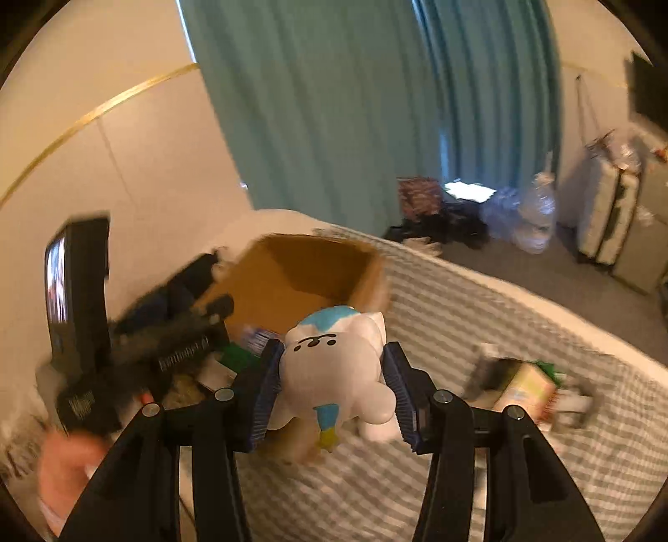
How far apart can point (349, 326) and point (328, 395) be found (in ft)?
0.113

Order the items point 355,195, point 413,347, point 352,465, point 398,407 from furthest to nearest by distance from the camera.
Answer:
point 355,195, point 413,347, point 352,465, point 398,407

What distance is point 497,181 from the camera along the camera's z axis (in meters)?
1.557

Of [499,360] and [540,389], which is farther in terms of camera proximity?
[499,360]

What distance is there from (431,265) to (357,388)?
39.9 centimetres

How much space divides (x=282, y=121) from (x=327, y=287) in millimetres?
708

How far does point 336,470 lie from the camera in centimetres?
26.4

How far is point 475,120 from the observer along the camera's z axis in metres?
1.361

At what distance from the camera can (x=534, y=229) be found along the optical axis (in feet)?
3.487

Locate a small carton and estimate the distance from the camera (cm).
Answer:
(526, 388), 20.4 cm

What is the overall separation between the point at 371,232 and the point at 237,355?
1.155m

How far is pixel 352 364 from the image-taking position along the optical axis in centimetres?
9.0

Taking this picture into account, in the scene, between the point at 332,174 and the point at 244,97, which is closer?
the point at 244,97

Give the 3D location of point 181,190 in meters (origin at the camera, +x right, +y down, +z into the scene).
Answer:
(-0.434, -0.251, 0.602)

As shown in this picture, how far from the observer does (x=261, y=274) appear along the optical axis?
0.443 m

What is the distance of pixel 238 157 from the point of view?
0.766m

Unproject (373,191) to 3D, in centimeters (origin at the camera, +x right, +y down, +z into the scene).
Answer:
(19.7, -45.0, 125.5)

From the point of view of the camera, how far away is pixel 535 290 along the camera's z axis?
1.009m

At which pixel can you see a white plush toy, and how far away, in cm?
(334, 367), 9.0 cm

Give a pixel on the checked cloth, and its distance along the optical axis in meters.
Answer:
(403, 479), 0.235 meters
